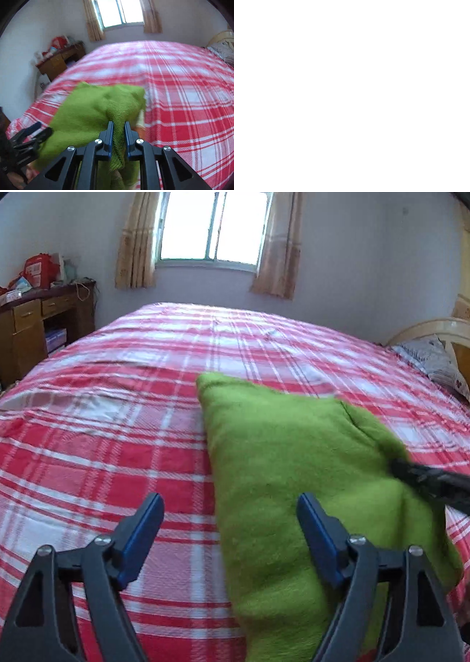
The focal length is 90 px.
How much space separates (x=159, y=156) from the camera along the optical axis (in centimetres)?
6.1

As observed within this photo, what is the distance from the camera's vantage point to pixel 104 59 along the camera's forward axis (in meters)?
0.55

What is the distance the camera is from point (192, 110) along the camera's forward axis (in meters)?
0.16

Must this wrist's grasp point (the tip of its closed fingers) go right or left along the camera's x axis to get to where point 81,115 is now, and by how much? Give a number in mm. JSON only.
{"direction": "left", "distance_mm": 63}

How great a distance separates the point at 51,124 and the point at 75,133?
0.07 metres

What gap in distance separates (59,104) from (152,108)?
1.002 feet

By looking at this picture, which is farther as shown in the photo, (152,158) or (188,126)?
(188,126)

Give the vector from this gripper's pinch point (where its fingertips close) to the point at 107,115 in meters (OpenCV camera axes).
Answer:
(-0.017, -0.013, 0.004)

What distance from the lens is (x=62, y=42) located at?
1.52 metres

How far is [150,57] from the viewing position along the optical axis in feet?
1.39

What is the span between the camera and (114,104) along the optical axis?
0.458ft

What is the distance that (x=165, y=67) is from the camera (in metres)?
0.32

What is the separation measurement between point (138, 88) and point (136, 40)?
1932 mm

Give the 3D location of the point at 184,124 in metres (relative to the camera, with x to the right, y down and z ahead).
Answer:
(0.139, 0.050, 0.144)

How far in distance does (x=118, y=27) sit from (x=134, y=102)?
2.06 meters

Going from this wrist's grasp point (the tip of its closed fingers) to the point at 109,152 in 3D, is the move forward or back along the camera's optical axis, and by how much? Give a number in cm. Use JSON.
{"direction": "back", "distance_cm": 6.2}

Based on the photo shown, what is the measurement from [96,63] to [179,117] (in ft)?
1.71

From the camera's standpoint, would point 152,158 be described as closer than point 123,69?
Yes

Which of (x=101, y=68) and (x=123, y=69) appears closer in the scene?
(x=123, y=69)

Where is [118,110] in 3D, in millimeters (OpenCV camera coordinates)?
(1, 14, 129)

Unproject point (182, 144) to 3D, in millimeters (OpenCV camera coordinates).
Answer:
(117, 79, 117)

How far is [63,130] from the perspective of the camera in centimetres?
13.4

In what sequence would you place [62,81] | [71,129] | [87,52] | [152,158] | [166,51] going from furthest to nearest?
[87,52] → [166,51] → [62,81] → [71,129] → [152,158]

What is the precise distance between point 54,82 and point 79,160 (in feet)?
1.84

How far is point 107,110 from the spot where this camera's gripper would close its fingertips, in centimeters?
2.9

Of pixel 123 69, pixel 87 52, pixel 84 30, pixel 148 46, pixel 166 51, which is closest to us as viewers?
pixel 123 69

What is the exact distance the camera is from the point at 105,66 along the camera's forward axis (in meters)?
0.45
